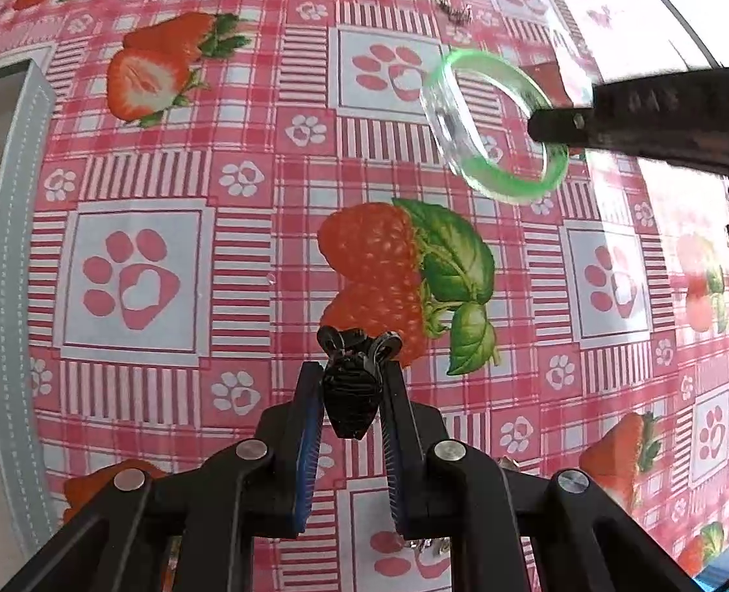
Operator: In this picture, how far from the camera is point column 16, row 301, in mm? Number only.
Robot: 125
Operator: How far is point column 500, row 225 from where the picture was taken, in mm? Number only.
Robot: 196
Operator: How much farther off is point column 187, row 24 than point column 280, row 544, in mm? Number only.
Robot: 33
